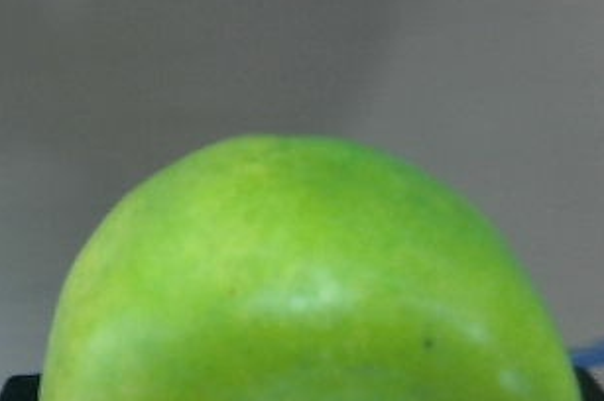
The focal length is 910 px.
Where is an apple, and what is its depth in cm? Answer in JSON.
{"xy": [302, 346], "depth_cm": 11.9}
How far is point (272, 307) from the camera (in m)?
0.120
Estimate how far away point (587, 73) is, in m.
0.262
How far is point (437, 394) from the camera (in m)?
0.119
